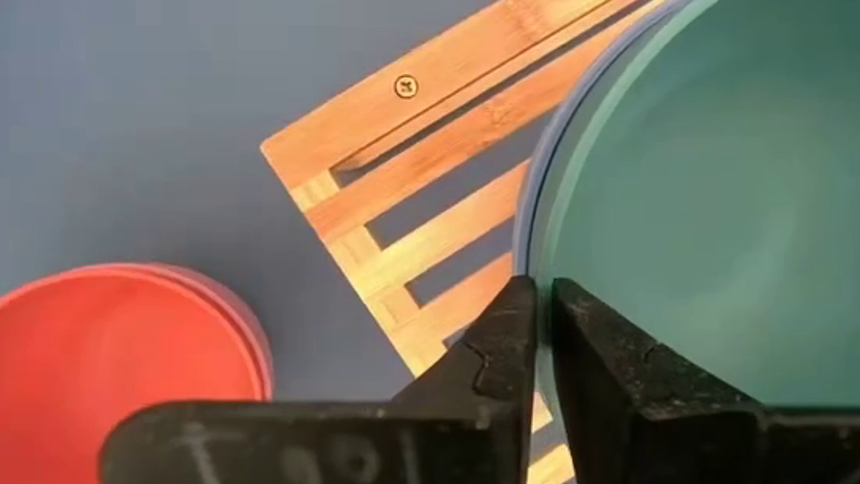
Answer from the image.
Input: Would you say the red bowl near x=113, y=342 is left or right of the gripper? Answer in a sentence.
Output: The lateral correction needed for the red bowl near x=113, y=342 is to the left.
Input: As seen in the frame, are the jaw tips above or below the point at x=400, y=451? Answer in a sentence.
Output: In the frame, the jaw tips are above the point at x=400, y=451.
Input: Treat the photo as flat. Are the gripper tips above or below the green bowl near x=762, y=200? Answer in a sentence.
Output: In the photo, the gripper tips are below the green bowl near x=762, y=200.
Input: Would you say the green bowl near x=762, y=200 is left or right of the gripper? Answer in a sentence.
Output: The lateral correction needed for the green bowl near x=762, y=200 is to the right.
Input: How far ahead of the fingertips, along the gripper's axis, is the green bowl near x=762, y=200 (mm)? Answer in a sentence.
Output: The approach depth from the fingertips to the green bowl near x=762, y=200 is about 55mm.
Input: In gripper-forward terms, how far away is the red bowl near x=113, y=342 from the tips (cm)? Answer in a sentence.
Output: The fingertips would come level with the red bowl near x=113, y=342 after a forward move of 16.7cm.
